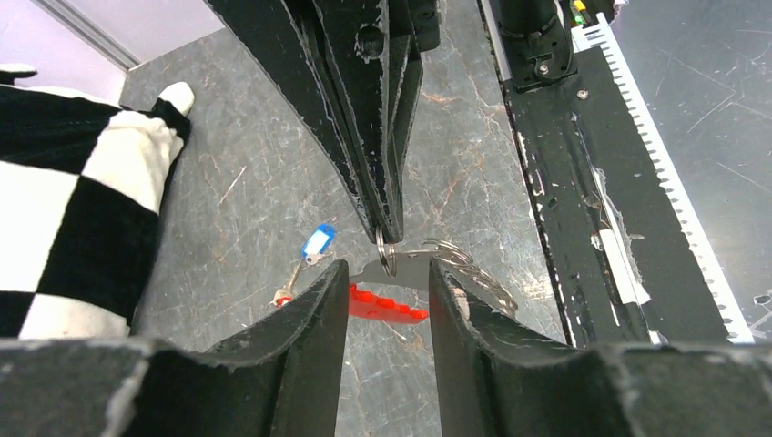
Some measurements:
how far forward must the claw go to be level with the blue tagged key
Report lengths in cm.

20.1cm

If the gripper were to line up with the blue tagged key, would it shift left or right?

left

